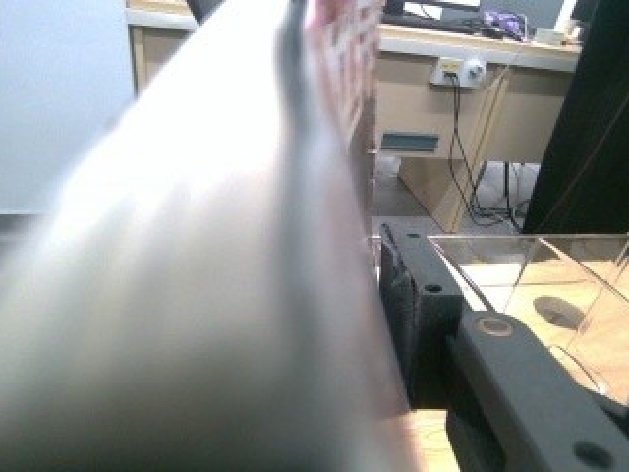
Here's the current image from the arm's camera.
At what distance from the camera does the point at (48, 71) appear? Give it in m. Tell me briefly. The depth is 1.16 meters.
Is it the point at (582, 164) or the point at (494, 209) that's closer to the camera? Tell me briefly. The point at (582, 164) sits closer.
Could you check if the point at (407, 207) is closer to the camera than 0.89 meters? no
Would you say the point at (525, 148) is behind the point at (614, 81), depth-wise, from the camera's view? yes
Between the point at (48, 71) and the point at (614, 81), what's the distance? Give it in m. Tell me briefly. Just about 1.64 meters.
